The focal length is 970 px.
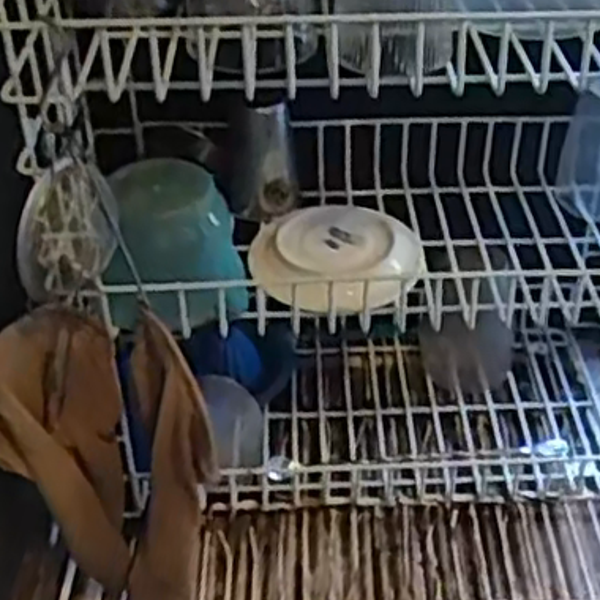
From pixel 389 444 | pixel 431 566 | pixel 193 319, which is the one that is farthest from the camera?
pixel 389 444

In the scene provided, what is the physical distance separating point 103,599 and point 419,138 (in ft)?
1.460

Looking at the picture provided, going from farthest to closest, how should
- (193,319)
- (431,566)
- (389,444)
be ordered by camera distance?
1. (389,444)
2. (431,566)
3. (193,319)

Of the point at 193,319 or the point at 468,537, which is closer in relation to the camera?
the point at 193,319

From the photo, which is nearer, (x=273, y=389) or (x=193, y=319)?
(x=193, y=319)

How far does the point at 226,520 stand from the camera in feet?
2.695

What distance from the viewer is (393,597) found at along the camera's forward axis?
78.1 cm

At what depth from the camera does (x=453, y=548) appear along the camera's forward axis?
799mm

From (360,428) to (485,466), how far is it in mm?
117

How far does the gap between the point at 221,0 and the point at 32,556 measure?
426 millimetres

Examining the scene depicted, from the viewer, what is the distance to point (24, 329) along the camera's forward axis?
2.037 feet

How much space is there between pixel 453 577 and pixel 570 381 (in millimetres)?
232

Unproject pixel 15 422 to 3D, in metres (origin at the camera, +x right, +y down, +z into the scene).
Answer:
(-0.180, 0.077, 0.631)

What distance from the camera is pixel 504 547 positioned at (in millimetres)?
801

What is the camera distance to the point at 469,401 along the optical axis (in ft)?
2.935

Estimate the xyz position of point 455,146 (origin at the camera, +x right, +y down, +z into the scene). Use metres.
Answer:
(0.136, -0.134, 0.835)

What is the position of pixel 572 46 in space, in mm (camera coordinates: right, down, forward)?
(185, -171, 640)

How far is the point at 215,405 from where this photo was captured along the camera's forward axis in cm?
85.1

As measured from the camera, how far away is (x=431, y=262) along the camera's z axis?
2.513 ft

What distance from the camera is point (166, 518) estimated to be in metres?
0.684

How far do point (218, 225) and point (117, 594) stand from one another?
0.961ft

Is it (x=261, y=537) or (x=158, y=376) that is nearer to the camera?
(x=158, y=376)

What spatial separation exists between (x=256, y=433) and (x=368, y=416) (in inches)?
4.03
